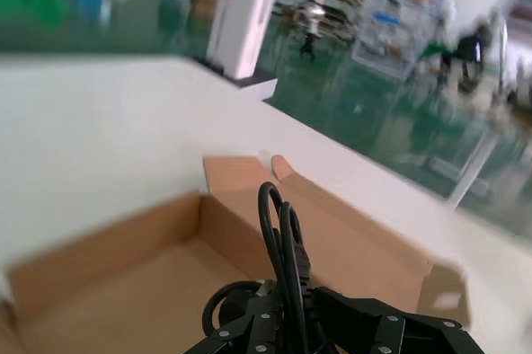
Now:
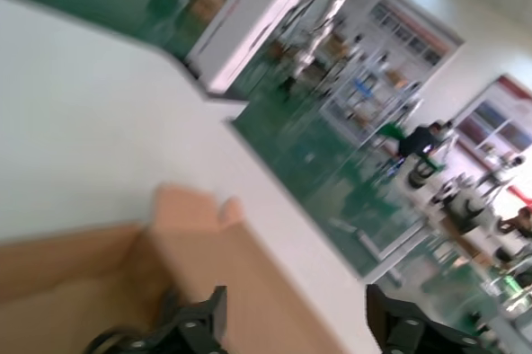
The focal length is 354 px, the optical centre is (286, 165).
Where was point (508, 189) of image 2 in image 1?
out of view
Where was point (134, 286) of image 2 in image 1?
[213, 242]
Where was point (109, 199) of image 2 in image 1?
[173, 186]
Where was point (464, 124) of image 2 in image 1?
[512, 7]
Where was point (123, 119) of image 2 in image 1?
[164, 123]
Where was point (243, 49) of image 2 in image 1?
[253, 29]
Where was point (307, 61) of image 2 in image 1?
[320, 13]
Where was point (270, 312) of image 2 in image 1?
[340, 236]
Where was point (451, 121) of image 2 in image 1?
[495, 10]
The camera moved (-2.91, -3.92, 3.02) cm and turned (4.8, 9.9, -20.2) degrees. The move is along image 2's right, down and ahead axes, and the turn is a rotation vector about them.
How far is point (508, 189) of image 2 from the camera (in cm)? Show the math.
In image 1: out of view, so can't triangulate
Depth by eye ≈ 541.5 cm
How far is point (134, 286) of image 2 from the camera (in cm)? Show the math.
In image 1: (213, 242)
Lens distortion: small
With the camera's turn undone = (213, 242) rotated by (-4.8, -9.9, 20.2) degrees = (115, 235)
Parallax in y = 235 − 286 = -51 px
Pixels from centre = 235 − 165 = 70 px
Depth = (focal length × move down − pixels from centre × move ahead) / parallax = (354 × (-3.92) − 70 × 3.02) / (-51) = (-1387.68 − 211.4) / (-51) = -1599.08 / (-51) = 31.4 cm
